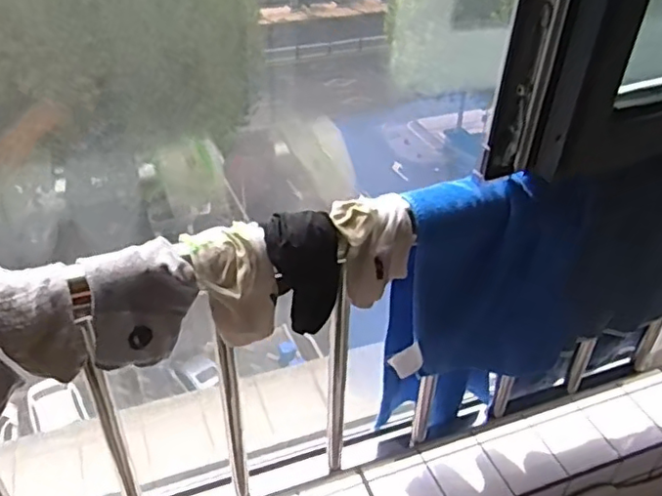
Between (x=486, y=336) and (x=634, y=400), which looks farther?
(x=634, y=400)

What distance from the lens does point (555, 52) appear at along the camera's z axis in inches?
20.02

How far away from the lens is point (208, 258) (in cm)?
53.1

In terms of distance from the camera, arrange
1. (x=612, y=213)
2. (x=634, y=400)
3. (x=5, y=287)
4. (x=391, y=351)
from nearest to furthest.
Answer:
(x=5, y=287) → (x=612, y=213) → (x=391, y=351) → (x=634, y=400)

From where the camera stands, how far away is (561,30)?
1.637 ft

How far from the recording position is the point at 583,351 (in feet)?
2.89

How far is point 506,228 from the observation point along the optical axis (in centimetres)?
63.4

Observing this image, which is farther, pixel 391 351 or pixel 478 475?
pixel 478 475

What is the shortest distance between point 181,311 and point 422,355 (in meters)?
0.30

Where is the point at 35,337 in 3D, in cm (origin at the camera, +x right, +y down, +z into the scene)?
(-23.8, 7.2, 48.5)

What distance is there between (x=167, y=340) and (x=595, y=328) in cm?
55.6

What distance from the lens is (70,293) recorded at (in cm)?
49.8

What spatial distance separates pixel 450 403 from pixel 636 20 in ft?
1.86

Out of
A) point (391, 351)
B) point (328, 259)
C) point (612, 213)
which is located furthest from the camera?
point (391, 351)

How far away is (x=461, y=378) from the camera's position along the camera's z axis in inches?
33.88

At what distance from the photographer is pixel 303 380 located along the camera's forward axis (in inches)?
43.10

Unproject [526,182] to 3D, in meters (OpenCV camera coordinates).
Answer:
(0.191, -0.064, 0.618)

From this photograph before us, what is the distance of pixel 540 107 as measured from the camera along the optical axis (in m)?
0.54

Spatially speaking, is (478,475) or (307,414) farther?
(307,414)

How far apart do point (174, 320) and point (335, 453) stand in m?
0.37

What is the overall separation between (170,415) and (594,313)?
66.7 cm

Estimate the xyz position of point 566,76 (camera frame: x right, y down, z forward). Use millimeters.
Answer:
(189, -137, 511)

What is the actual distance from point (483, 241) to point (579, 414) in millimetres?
562
